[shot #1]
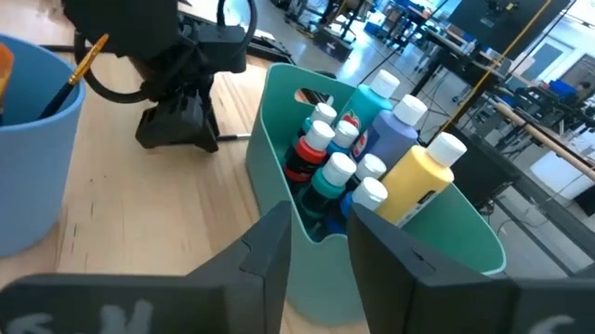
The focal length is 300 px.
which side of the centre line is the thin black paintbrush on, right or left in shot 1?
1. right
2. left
2.
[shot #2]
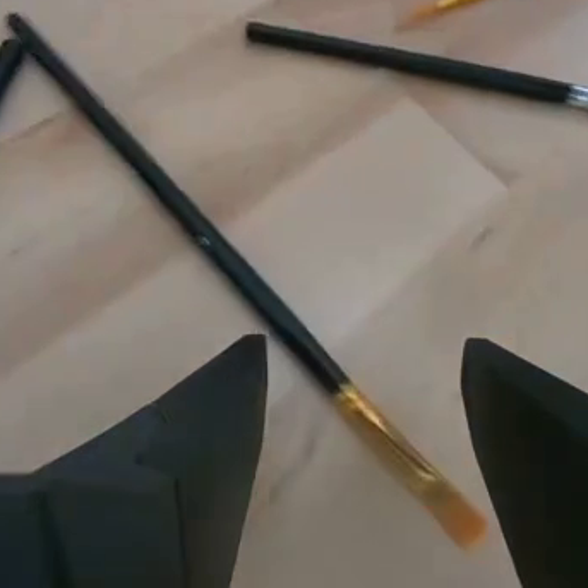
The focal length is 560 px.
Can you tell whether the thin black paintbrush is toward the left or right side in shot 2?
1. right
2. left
1.
